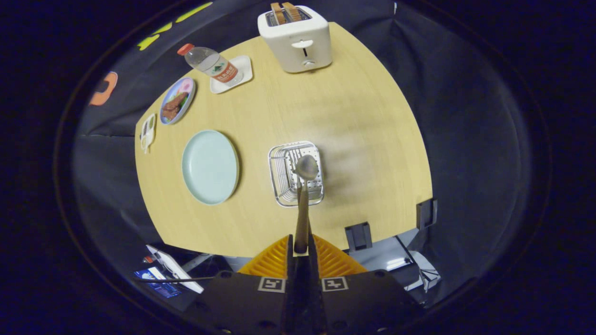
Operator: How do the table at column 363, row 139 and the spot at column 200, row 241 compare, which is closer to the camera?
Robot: The table at column 363, row 139, it seems.
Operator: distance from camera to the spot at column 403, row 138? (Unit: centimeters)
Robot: Depth: 26.8cm.
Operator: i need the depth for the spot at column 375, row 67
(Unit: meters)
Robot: About 0.267m from the camera.
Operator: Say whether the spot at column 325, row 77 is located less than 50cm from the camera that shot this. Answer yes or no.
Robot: yes
